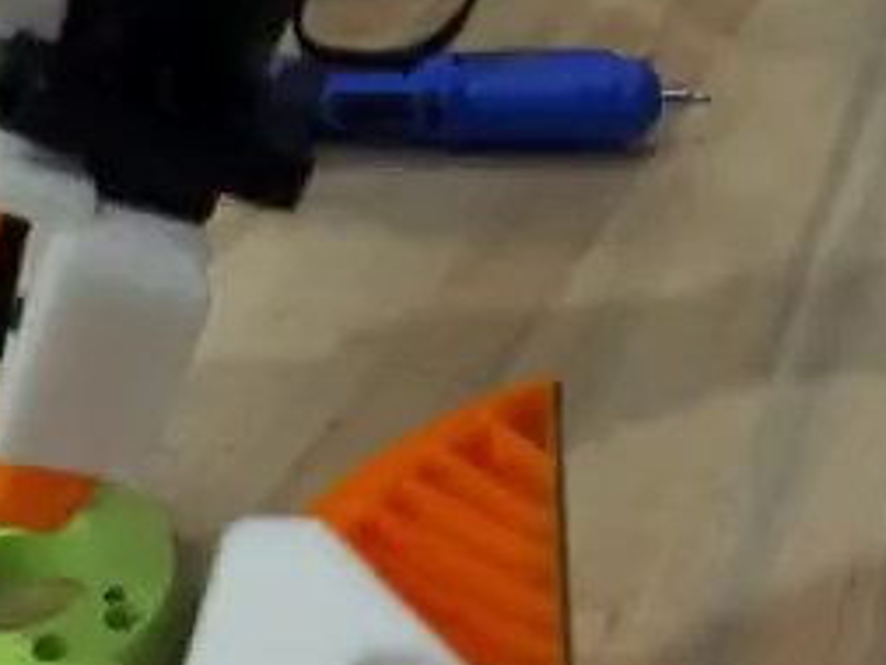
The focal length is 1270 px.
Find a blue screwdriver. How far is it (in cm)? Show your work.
Pixel: (527, 99)
Edge pixels: (492, 54), (492, 148)
Size in the image = 148 - 54 = 94 px
Physical size ~ 4.2 cm
Distance from the camera = focal length * physical size / size in the image = 1270 * 4.2 / 94 = 56.7 cm
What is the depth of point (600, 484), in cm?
42.3
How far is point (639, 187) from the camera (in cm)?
58.5
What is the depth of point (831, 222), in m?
0.569
